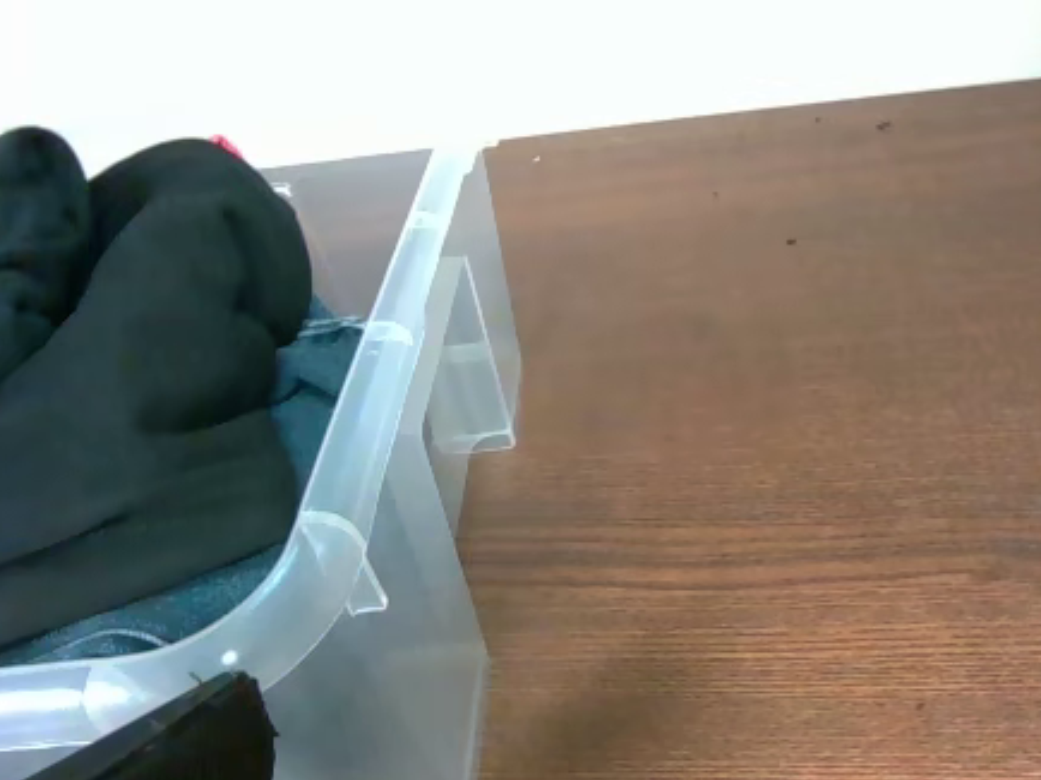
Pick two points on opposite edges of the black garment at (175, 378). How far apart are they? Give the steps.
Actual span ≈ 16.8 cm
Endpoints: (19, 639), (282, 201)
Span in pixels = √((282 - 19)² + (639 - 201)²) = 511 px
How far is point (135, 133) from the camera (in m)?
0.612
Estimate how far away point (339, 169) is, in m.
0.603
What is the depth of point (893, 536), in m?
0.283
